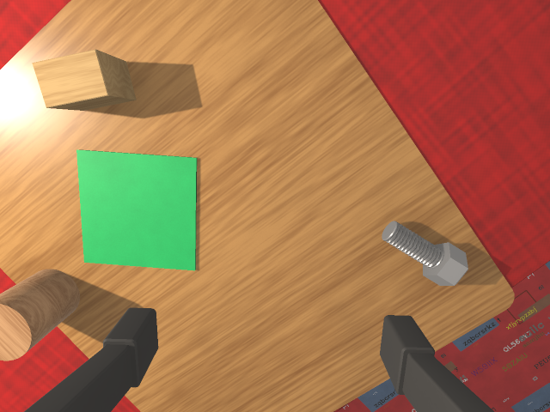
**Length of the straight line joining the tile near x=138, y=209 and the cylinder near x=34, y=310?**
91 millimeters

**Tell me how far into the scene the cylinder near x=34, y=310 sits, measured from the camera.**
224 millimeters

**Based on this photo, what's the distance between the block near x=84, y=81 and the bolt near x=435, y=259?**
243 millimeters

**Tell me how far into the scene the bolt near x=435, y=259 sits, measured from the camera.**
232 millimeters

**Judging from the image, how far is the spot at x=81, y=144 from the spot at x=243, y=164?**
115 millimeters

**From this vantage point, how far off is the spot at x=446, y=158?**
236 millimeters

